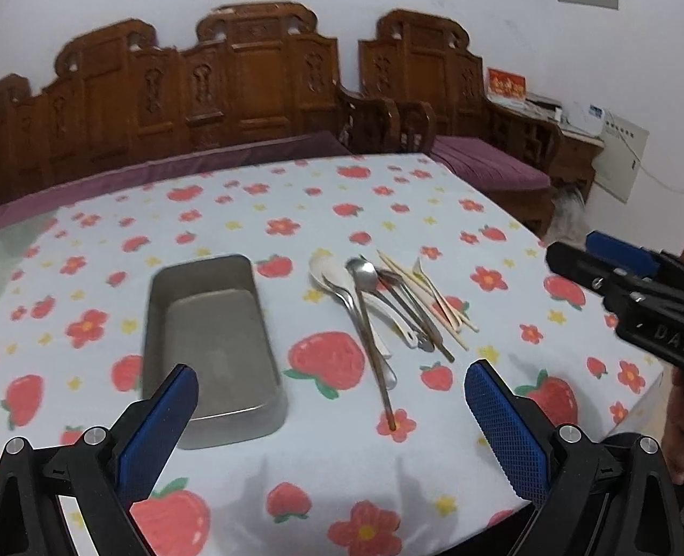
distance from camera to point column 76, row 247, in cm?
47.3

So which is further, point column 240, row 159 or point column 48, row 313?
point column 240, row 159

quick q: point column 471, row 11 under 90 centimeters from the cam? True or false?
False.

